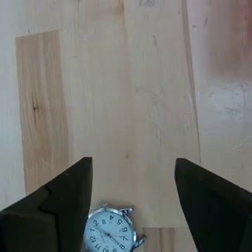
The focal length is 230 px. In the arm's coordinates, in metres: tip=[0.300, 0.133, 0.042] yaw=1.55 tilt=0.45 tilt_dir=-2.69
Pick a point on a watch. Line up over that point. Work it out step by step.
Watch: at (111, 231)
Where the gripper would land: (144, 157)
Gap right in the image ≈ -0.023 m
Gap up in the image ≈ -0.050 m
Image right, in the arm's axes = (cos(yaw), sin(yaw)) = (cos(1.55), sin(1.55)) = (0.021, 1.000)
Image up, in the arm's axes = (-sin(yaw), cos(yaw)) = (-1.000, 0.021)
Move = gap right × image right + gap up × image up = -0.023 × (0.021, 1.000) + (-0.050) × (-1.000, 0.021) = (0.050, -0.024) m
Goal = tip + move = (0.300, 0.133) + (0.050, -0.024) = (0.350, 0.109) m
Distance to move = √(0.050² + (-0.024)²) = 0.055 m
Lined up to begin with (within 0.02 m)? 0.055 ≥ 0.02, so no
